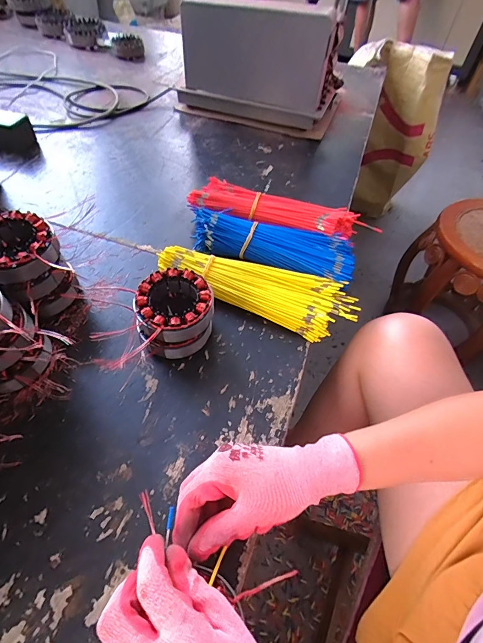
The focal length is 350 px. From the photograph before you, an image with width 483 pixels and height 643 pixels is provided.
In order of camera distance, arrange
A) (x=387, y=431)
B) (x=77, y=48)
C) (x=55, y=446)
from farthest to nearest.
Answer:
1. (x=77, y=48)
2. (x=55, y=446)
3. (x=387, y=431)

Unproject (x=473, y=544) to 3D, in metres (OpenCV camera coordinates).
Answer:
(0.245, 0.235, 0.373)

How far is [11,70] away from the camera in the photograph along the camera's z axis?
0.900m

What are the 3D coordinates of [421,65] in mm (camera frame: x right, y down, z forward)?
(529, -755, 1043)

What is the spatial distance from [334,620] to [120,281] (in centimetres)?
78.4

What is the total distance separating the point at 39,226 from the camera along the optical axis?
1.315 feet

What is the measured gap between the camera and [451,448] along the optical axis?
299mm

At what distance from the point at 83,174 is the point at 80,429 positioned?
48.4 cm

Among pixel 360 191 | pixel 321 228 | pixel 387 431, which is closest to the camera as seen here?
pixel 387 431

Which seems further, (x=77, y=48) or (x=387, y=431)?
(x=77, y=48)

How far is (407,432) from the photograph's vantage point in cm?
30.6

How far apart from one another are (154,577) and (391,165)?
1.362 metres

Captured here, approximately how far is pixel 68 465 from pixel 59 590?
0.343 feet

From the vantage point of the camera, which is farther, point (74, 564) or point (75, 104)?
point (75, 104)

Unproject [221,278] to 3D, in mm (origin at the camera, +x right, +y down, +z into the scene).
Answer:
(-26, -58, 471)

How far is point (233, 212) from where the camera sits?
0.550m

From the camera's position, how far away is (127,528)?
32.9 centimetres

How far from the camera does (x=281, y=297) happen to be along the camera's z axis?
0.463m

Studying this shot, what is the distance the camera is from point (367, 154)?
3.974 ft

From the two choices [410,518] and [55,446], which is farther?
[410,518]

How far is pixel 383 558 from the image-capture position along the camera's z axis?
0.461 metres

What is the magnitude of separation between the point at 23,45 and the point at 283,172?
88.5 cm

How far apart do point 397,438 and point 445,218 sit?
31.60 inches
